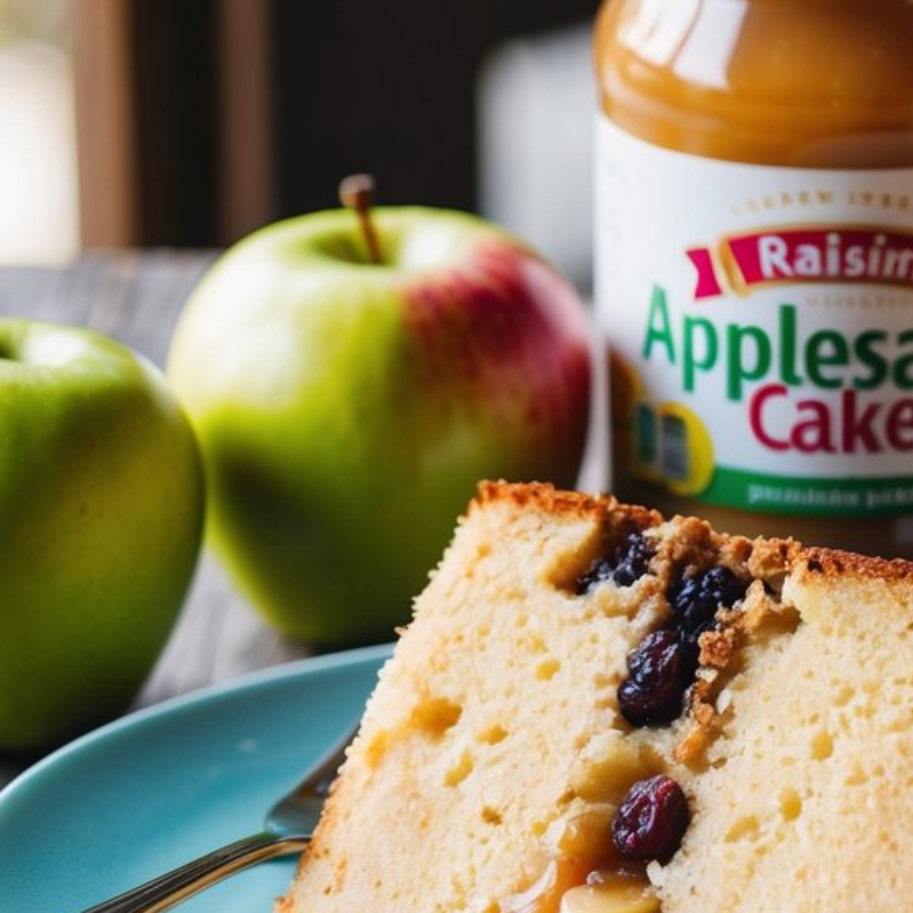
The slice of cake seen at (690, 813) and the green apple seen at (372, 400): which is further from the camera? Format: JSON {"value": "green apple"}
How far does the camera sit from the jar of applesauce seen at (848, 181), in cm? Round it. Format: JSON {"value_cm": 63}
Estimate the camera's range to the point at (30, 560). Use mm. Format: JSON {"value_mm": 619}
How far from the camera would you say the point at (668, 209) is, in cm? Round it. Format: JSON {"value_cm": 64}
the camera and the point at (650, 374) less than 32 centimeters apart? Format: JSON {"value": false}
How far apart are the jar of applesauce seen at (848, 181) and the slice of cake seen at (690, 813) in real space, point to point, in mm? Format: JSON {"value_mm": 128}
